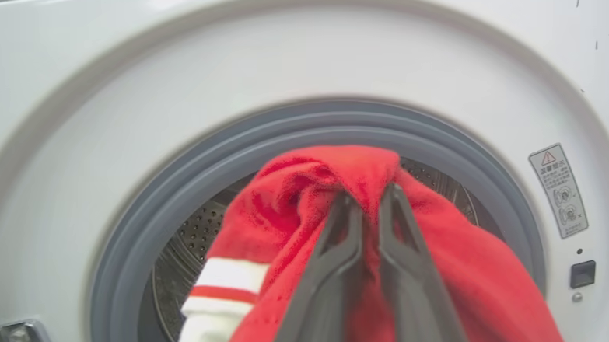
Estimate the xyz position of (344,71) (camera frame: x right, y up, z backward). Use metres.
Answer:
(0.025, 0.062, -0.240)

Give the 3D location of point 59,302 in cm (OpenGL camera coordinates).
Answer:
(-15.8, -8.7, -28.0)

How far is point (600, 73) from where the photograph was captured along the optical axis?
8.87 inches

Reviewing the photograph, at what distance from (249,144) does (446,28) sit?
0.470ft

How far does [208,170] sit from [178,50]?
0.239 ft

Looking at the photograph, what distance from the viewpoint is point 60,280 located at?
10.84 inches

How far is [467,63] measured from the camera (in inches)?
9.32

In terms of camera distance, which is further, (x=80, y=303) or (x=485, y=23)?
(x=80, y=303)

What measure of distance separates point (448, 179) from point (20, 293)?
296 mm

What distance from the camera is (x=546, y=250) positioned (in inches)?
11.20

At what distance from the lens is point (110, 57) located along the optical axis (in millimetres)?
226

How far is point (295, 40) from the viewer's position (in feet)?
0.766

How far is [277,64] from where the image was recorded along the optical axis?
239mm

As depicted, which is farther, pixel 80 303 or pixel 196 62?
pixel 80 303

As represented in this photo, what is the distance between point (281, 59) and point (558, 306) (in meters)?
0.304

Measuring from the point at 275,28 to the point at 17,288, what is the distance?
0.763 feet

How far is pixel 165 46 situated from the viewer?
23.1 cm

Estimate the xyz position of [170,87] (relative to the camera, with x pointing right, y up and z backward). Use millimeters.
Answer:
(-77, 49, -242)

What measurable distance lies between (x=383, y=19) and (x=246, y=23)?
80 mm

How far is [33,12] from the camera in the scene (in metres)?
0.217

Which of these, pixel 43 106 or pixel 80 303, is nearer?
pixel 43 106
